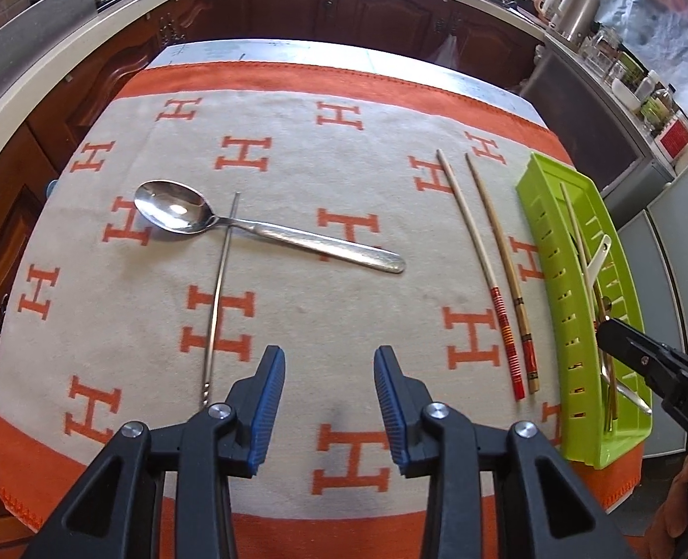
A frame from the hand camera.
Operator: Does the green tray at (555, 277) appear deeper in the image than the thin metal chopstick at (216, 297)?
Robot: Yep.
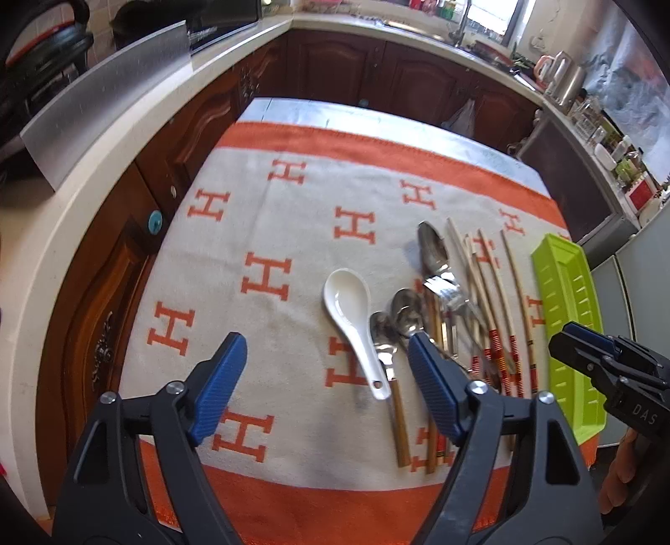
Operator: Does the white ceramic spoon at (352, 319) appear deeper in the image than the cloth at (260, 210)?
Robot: Nope.
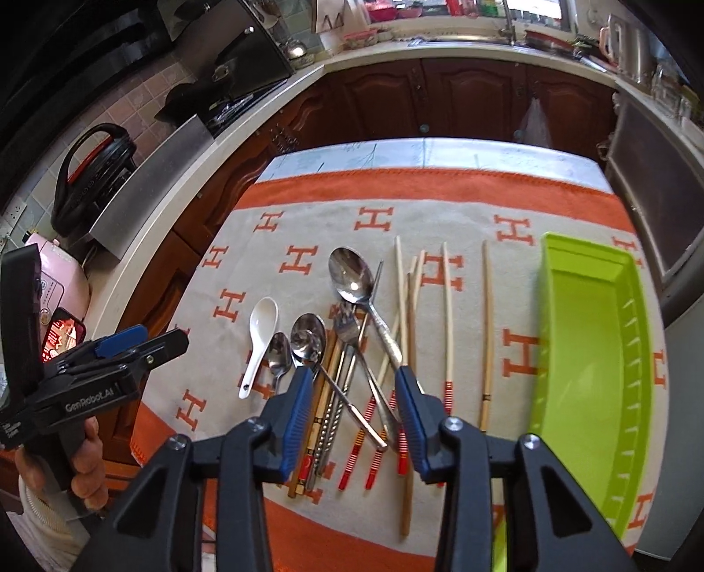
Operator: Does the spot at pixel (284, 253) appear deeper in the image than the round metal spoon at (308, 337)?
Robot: Yep.
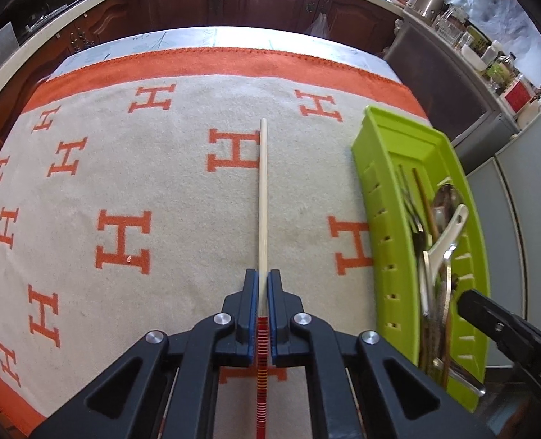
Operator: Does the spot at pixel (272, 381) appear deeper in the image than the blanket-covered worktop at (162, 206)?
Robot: Nope.
